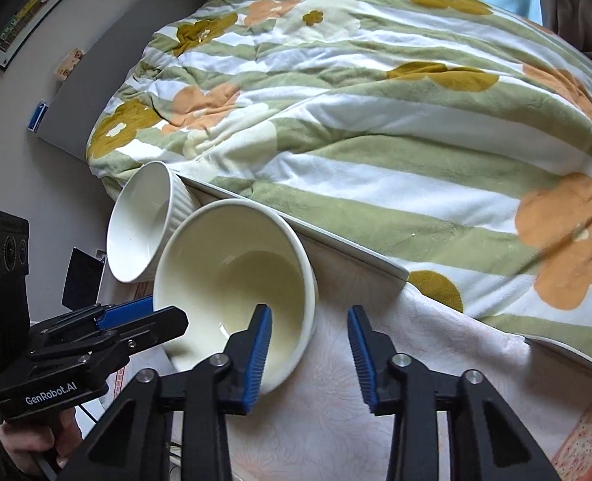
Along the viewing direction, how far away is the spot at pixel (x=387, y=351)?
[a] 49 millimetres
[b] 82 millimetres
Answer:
b
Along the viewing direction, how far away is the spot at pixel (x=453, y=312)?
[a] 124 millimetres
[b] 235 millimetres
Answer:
a
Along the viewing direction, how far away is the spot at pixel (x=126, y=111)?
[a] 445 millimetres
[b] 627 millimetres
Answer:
b
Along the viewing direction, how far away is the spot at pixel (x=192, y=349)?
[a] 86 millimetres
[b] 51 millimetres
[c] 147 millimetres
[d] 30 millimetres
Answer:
c
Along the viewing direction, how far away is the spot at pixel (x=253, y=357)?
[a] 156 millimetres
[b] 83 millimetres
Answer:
b
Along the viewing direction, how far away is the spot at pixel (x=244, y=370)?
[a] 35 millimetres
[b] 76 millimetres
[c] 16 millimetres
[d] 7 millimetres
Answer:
b
